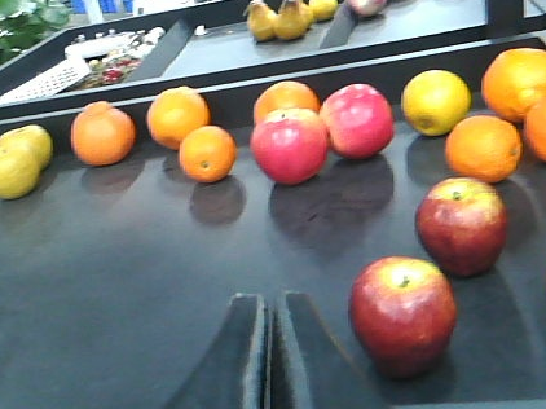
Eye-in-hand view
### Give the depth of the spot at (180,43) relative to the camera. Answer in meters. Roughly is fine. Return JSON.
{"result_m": 1.60}

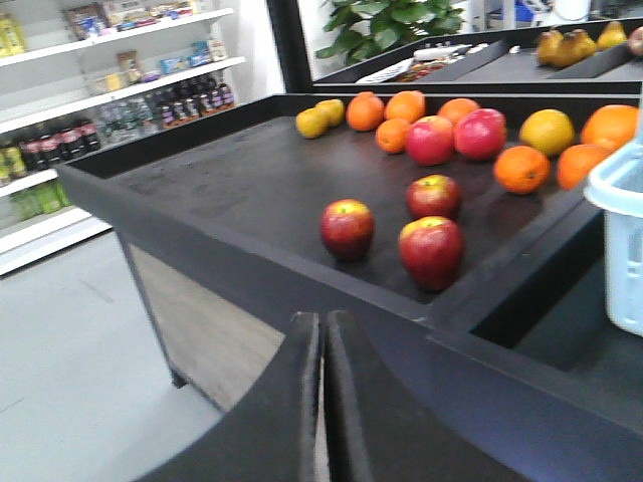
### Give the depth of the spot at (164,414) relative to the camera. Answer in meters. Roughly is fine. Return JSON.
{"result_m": 1.47}

